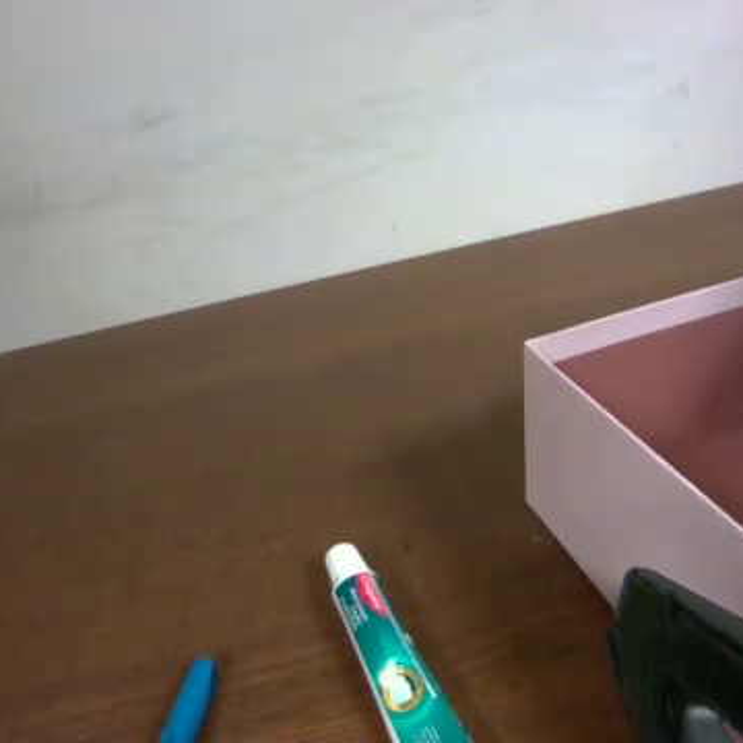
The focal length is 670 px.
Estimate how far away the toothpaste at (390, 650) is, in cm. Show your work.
True span ≈ 2.1 cm
Edges: (361, 668), (409, 640)
Span in pixels = √((409 − 361)² + (668 − 640)²) = 56 px
Depth = focal length × true span ÷ span in pixels = 670 × 2.1 ÷ 56 = 25.1 cm
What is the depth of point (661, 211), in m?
0.605
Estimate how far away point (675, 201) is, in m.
0.618
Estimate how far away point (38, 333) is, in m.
0.606
